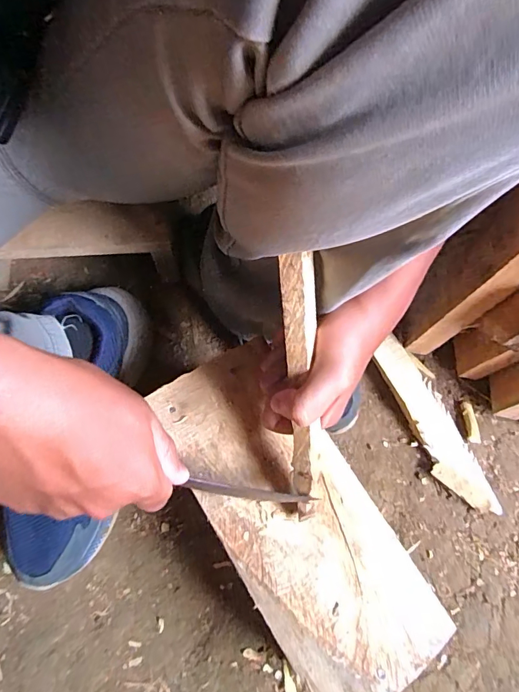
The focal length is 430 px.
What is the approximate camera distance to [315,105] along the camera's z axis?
0.402ft

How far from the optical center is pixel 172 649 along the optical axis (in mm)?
407

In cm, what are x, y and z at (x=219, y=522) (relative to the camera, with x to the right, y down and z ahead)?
(-3.1, 13.5, 33.1)

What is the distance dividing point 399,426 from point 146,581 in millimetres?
314

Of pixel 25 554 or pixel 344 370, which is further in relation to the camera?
pixel 25 554

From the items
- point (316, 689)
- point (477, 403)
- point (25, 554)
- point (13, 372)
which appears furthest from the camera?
point (477, 403)

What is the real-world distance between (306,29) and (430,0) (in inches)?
1.06

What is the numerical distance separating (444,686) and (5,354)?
0.474 metres

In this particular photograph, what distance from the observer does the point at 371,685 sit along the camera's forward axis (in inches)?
11.92

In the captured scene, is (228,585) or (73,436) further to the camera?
(228,585)

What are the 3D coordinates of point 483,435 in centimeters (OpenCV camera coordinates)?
(25.6, 10.3, 50.0)

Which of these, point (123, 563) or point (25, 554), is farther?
point (123, 563)

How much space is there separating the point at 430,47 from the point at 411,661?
36.5 cm

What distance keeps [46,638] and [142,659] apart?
3.63 inches

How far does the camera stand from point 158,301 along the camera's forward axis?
52.9 cm

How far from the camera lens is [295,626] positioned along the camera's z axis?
31.2 centimetres

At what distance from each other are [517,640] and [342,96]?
1.708ft

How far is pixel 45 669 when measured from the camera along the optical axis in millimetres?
395

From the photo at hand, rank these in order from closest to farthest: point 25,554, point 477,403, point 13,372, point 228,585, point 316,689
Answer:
point 13,372 → point 316,689 → point 25,554 → point 228,585 → point 477,403

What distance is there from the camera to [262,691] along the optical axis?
15.57 inches

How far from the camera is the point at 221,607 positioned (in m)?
0.421

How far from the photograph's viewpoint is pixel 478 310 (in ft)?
1.368

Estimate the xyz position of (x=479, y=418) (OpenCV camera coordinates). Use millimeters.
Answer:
(259, 86, 514)
